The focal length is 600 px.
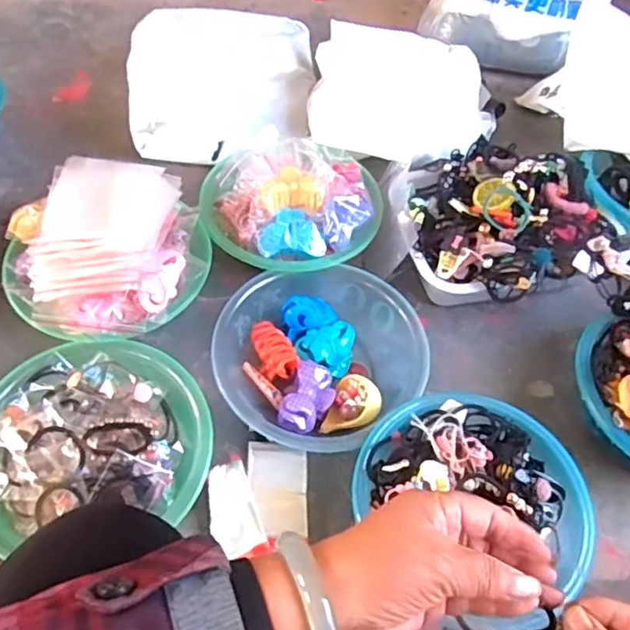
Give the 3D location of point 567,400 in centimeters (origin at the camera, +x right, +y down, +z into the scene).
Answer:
(31.4, 10.6, 75.6)

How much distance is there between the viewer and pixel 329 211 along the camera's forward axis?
74.6cm

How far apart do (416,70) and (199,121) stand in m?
0.360

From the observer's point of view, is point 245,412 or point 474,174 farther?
point 474,174

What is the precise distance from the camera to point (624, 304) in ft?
2.343

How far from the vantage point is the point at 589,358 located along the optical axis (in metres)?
0.684

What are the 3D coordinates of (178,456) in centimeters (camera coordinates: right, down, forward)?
(-14.2, 14.8, 62.5)

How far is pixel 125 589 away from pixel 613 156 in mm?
891

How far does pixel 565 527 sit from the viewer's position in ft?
1.924

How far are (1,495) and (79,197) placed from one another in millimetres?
340

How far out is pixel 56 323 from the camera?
651 mm

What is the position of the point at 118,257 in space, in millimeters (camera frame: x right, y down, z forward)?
(-206, -60, 626)

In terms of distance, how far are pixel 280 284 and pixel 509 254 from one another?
10.89 inches

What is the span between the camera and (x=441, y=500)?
0.336 m

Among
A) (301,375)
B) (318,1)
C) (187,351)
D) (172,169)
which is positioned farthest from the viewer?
(318,1)

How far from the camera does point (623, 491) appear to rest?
26.88 inches

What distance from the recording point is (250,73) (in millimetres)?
954

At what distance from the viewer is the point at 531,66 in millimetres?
1075

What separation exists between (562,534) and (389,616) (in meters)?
0.357

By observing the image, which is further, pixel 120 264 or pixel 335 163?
pixel 335 163

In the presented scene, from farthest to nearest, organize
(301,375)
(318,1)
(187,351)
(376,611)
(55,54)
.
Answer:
(318,1) → (55,54) → (187,351) → (301,375) → (376,611)

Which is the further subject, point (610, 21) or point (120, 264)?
point (610, 21)

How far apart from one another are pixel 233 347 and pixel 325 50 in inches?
20.93
